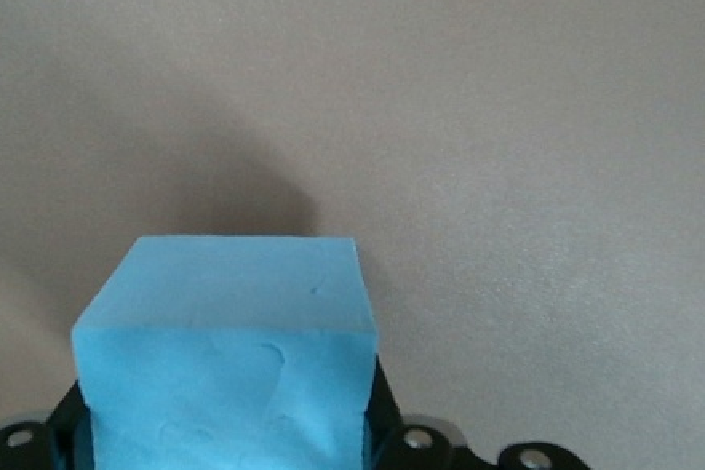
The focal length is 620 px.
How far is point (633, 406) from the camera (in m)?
0.21
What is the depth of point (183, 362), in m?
0.12
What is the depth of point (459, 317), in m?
0.20
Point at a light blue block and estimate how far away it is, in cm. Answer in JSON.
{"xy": [226, 349], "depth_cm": 12.0}
